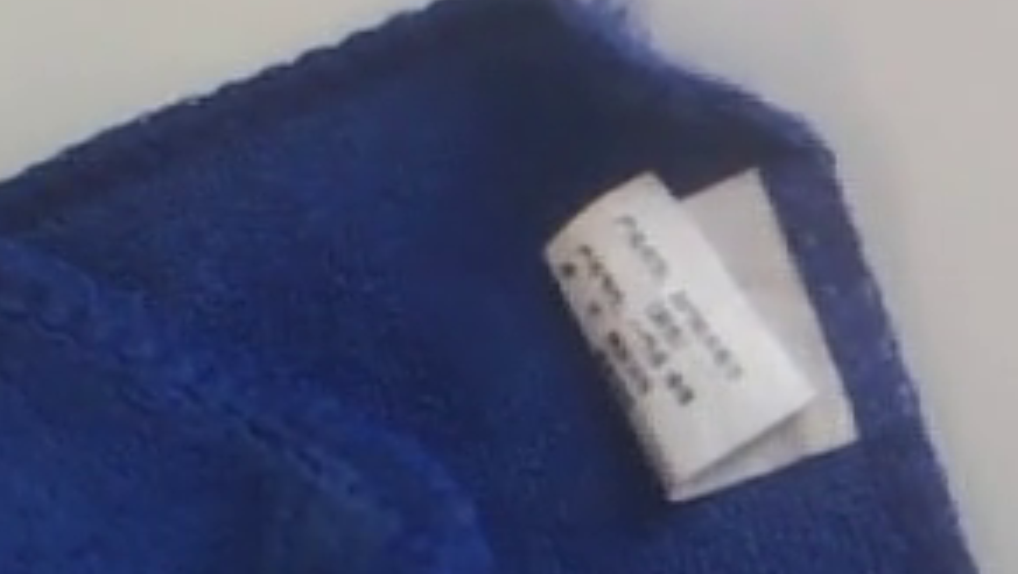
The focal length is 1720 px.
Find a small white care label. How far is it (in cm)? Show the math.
Location: (708, 376)
Opposite edges: (582, 215), (746, 446)
Size in pixels = sqrt((746 - 582)^2 + (446 - 215)^2) = 283 px
Physical size: about 2.5 cm
Depth = focal length * physical size / size in pixels = 1720 * 2.5 / 283 = 15.2 cm
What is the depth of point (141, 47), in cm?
18.3
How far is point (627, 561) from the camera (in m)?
0.152
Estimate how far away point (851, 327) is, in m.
0.149
